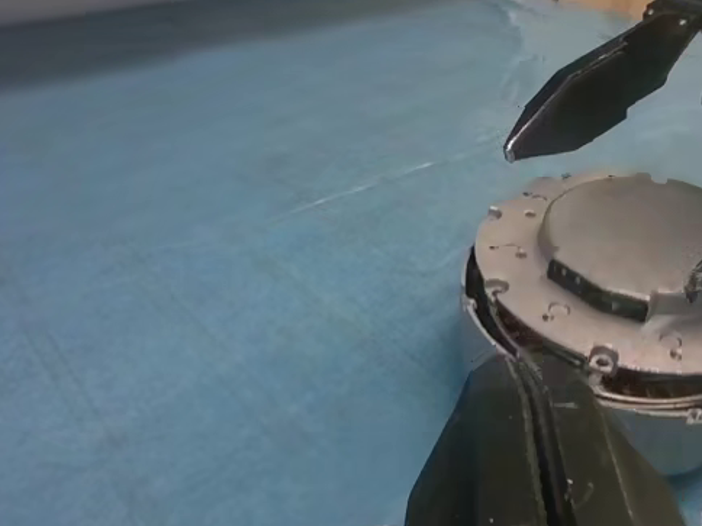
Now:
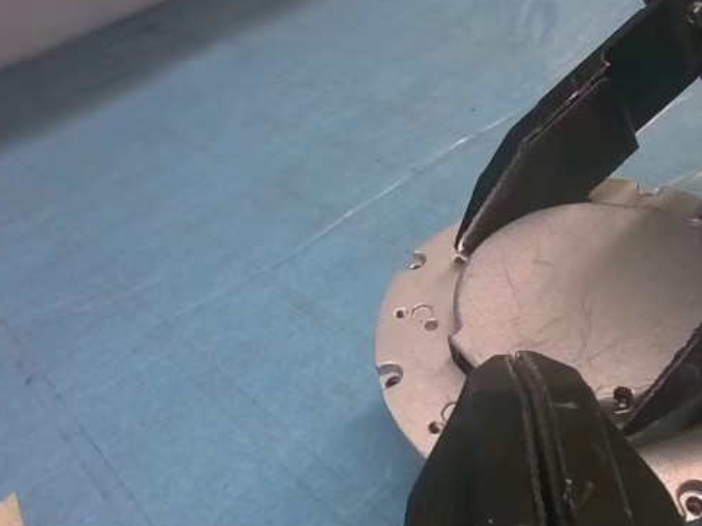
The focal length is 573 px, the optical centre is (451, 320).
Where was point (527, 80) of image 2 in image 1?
[496, 127]
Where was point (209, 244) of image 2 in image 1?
[187, 202]
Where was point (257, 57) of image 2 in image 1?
[263, 62]
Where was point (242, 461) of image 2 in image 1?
[182, 374]
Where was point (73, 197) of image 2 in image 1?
[64, 143]
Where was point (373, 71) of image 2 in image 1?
[365, 95]
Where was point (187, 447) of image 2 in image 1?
[134, 355]
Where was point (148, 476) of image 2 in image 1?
[93, 373]
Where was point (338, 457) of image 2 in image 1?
[269, 382]
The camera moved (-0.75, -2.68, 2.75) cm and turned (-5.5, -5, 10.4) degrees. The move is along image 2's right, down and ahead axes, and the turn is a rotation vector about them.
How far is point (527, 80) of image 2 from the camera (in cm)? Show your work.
Same point in image 1: (496, 127)
Lens distortion: small
With the camera's turn undone = (496, 127) rotated by (5.5, 5, -10.4) degrees = (507, 52)
Disparity in y = 52 - 80 = -28 px
Pixels from centre = 52 - 320 = -268 px
Depth = (focal length * move down - pixels from centre * move ahead) / disparity = (573 * (-2.68) - (-268) * 2.75) / (-28) = (-1535.64 - (-737)) / (-28) = -798.64 / (-28) = 28.5 cm
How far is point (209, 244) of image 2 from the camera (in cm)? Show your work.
Same point in image 1: (187, 202)
Lens distortion: small
With the camera's turn undone = (187, 202) rotated by (5.5, 5, -10.4) degrees = (219, 194)
Disparity in y = 194 - 244 = -50 px
Pixels from centre = 194 - 320 = -126 px
Depth = (focal length * move down - pixels from centre * move ahead) / disparity = (573 * (-2.68) - (-126) * 2.75) / (-50) = (-1535.64 - (-346.5)) / (-50) = -1189.14 / (-50) = 23.8 cm
